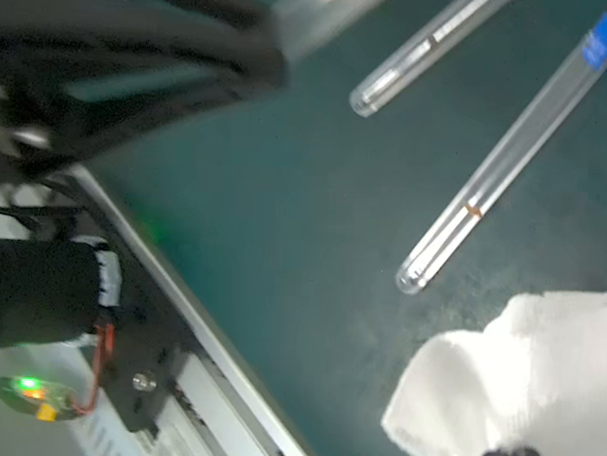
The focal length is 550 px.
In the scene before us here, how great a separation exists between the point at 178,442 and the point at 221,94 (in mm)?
291

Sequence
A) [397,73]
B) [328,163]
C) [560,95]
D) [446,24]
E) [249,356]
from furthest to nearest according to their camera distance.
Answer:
[249,356] > [328,163] > [397,73] > [446,24] > [560,95]

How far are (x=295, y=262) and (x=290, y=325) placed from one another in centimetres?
3.3

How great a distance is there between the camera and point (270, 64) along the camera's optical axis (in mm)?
155

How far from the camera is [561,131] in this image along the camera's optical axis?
0.232 metres

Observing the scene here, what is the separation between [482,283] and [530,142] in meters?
0.068

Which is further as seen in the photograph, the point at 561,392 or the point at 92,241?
the point at 92,241

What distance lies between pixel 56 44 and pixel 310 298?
8.29 inches

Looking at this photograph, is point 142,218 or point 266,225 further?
point 142,218

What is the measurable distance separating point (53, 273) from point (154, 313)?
59mm

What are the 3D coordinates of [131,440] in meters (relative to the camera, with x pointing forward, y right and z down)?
(0.426, -0.099, 0.125)

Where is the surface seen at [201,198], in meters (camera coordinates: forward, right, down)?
(0.411, -0.061, -0.020)

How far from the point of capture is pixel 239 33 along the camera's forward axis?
6.47 inches

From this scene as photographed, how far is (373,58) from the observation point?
0.317 meters

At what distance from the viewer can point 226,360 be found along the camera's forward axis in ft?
1.232

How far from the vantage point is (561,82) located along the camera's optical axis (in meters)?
0.233

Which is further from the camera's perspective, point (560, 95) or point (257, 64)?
point (560, 95)

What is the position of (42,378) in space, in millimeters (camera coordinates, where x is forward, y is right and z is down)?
(475, -165, 93)

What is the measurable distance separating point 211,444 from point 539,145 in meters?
0.263

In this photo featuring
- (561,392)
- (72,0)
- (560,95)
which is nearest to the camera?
(561,392)

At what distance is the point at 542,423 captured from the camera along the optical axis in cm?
8.8

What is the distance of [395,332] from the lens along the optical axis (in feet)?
0.953

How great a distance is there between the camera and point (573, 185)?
22.6cm
